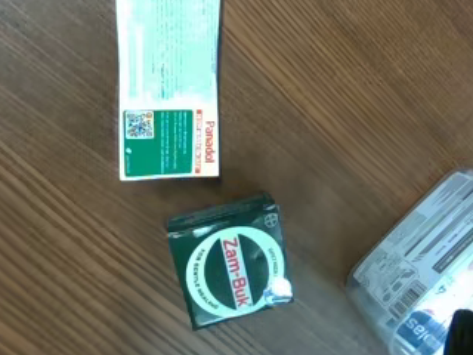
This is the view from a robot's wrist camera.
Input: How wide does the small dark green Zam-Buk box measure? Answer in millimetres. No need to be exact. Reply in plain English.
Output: To grasp the small dark green Zam-Buk box, the gripper must open about 60mm.
